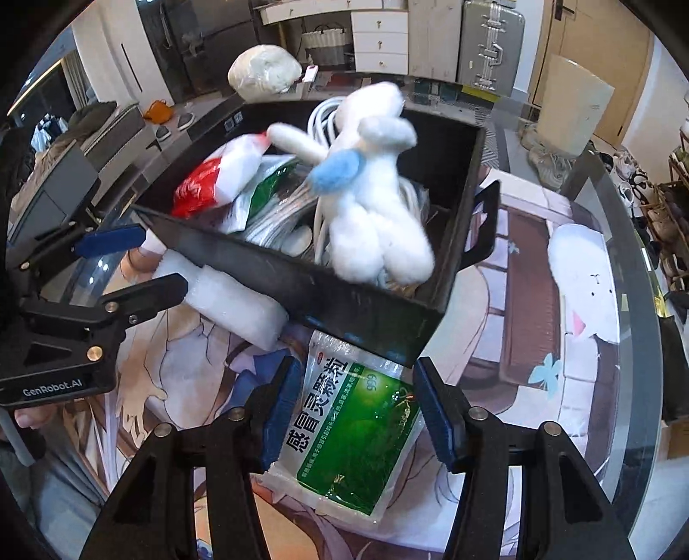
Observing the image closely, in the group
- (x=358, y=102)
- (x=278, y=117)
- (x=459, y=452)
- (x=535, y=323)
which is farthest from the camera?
(x=278, y=117)

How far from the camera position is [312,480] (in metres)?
0.103

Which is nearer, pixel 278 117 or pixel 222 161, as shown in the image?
pixel 222 161

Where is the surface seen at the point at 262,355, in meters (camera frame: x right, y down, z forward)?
(-0.053, 0.032, 0.139)

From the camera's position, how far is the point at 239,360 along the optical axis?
138 millimetres

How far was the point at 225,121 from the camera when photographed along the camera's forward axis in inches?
5.60

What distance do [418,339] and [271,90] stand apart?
1.493ft

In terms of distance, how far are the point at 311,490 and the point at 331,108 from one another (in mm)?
202

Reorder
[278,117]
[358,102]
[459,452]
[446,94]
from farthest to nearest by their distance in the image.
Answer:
[446,94], [278,117], [358,102], [459,452]

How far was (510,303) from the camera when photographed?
0.141 metres

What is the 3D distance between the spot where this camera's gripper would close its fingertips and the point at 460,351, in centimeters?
5.5

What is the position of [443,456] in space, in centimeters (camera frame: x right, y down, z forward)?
(2.7, 4.9, 6.8)

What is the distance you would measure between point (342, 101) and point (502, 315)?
0.511 feet

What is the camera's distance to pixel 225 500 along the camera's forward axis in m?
0.041

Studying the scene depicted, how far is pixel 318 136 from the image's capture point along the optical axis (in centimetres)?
11.6

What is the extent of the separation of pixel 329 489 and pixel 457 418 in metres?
0.075

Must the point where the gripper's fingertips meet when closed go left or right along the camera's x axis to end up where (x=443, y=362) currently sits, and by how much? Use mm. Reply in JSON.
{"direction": "right", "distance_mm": 44}

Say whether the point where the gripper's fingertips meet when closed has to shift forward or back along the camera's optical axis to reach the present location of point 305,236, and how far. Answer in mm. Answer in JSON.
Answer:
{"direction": "forward", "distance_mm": 32}

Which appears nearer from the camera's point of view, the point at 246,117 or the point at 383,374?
the point at 383,374

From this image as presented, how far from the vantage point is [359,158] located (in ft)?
0.254

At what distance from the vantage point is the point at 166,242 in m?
0.129

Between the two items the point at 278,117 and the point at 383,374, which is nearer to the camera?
the point at 383,374

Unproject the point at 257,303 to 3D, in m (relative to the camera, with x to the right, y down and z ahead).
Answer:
(-0.047, 0.002, 0.120)

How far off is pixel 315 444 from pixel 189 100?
306.4 centimetres

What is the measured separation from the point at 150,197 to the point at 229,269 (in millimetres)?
82

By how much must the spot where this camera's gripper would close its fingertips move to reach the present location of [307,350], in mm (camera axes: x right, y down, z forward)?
(-28, -9, 9)

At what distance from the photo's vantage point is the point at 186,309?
155 millimetres
